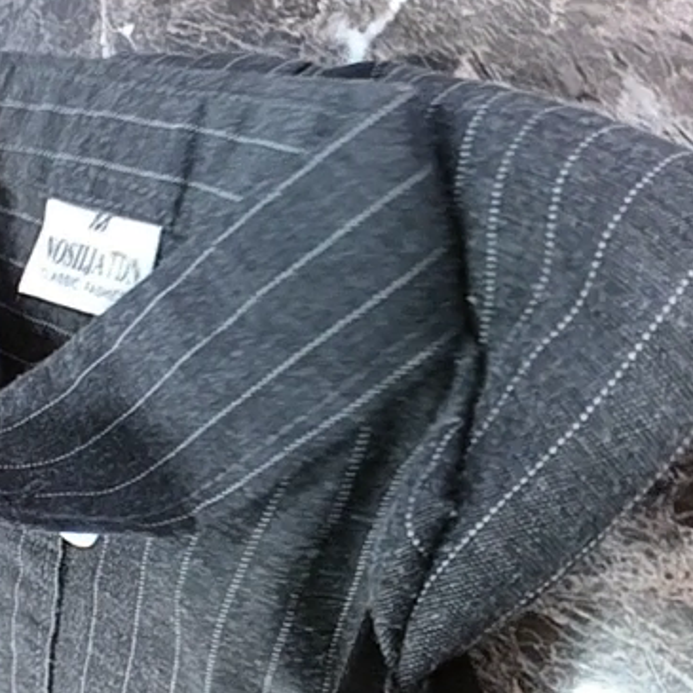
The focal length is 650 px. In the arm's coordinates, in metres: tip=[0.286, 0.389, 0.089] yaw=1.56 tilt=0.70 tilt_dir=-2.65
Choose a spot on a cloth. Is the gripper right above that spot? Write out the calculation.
Cloth: pixel (443, 312)
Going straight down, the gripper lands at: (517, 531)
Gap right in the picture ≈ -0.002 m
Gap up in the picture ≈ 0.052 m
Picture right, in the arm's axes = (cos(yaw), sin(yaw)) = (cos(1.56), sin(1.56)) = (0.011, 1.000)
Picture up, in the arm's axes = (-sin(yaw), cos(yaw)) = (-1.000, 0.011)
Move = gap right × picture right + gap up × picture up = -0.002 × (0.011, 1.000) + 0.052 × (-1.000, 0.011) = (-0.052, -0.001) m
Target = tip + move = (0.286, 0.389) + (-0.052, -0.001) = (0.234, 0.388) m
Distance to move = √((-0.052)² + (-0.001)²) = 0.052 m
Lined up (within 0.02 m)? 0.052 ≥ 0.02, so no
